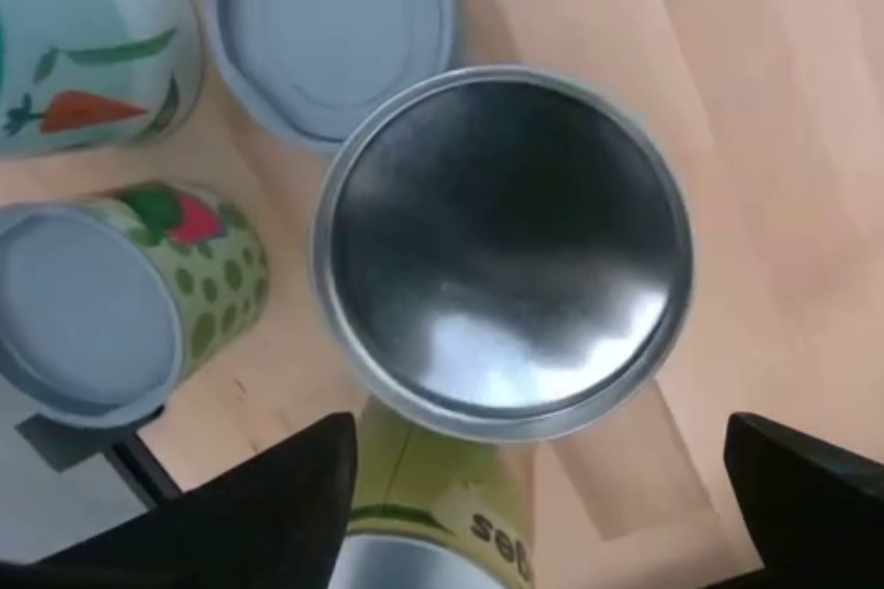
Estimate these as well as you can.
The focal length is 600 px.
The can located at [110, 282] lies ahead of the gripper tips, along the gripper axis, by 5.5 cm.
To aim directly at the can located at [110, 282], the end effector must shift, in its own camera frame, up.
